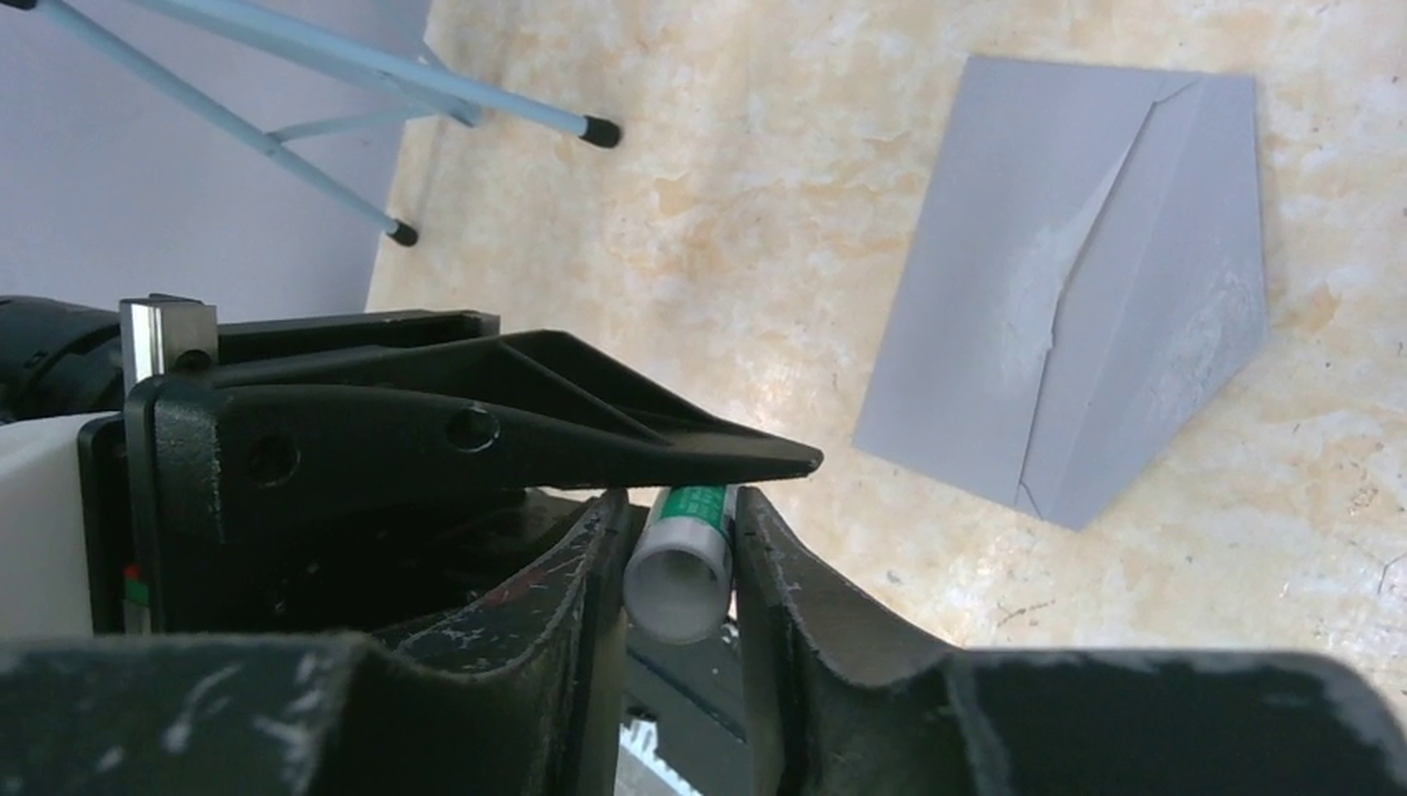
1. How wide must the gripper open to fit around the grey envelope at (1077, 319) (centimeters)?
I'd put it at 16.7 centimeters.
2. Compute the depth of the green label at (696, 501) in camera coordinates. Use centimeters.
That's 14.2 centimeters.
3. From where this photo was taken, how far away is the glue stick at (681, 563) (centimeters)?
Close to 12.7 centimeters.
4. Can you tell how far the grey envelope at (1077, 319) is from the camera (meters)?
Roughly 0.353 meters.
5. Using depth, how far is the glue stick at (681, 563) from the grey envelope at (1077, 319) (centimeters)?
They're about 30.3 centimeters apart.
